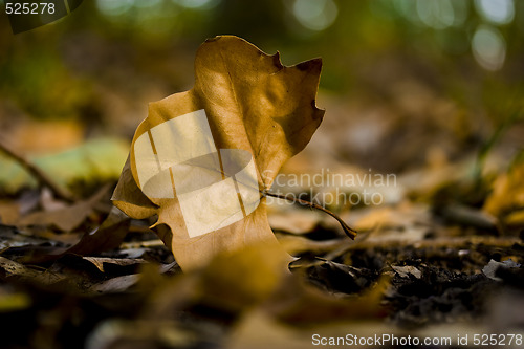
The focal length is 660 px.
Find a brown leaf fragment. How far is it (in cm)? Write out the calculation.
Location: (219, 149)
Endpoints: (162, 239), (278, 55)
Apparent size = √((278 − 162)² + (239 − 55)²) = 218 px
True size ≈ 11.5 cm
Distance from the camera = focal length × true size / apparent size = 660 × 11.5 / 218 = 34.8 cm
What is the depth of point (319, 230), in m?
0.458
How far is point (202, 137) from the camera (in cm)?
35.2
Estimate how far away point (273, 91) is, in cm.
35.3
